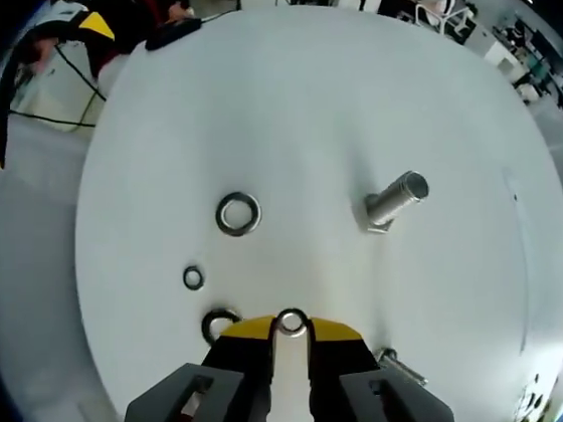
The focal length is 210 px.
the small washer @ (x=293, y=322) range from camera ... 11.6 cm
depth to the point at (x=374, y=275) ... 14.7 cm
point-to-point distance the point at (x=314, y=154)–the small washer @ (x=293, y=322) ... 13.1 cm
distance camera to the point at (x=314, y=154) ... 17.6 cm
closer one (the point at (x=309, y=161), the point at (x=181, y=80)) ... the point at (x=309, y=161)
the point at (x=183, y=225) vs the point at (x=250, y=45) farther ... the point at (x=250, y=45)
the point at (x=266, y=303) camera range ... 14.3 cm
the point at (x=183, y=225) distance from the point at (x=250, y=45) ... 25.3 cm
